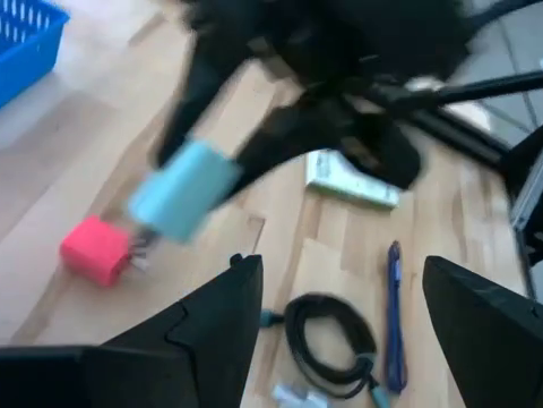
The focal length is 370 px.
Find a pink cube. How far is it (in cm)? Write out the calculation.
Position in the image: (95, 252)
Edges: (68, 235), (125, 263)
Size in the image = sqrt((125 - 68)^2 + (263 - 235)^2) = 64 px
Actual size ≈ 4.2 cm
Distance from the camera = focal length * actual size / size in the image = 370 * 4.2 / 64 = 24.3 cm
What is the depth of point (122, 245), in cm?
26.1
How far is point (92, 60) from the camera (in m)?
0.379
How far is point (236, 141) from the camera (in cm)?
40.7
